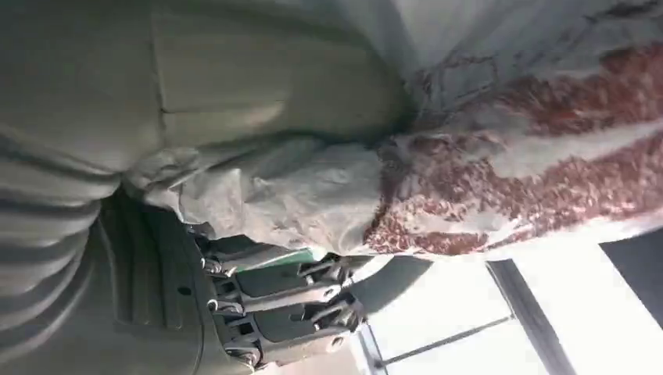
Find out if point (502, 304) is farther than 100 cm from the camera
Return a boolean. true
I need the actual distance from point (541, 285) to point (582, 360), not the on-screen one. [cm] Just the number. 57
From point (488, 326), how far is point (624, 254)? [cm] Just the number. 119
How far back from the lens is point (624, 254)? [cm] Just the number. 262
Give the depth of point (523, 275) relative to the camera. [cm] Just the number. 280
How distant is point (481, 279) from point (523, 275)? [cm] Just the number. 33
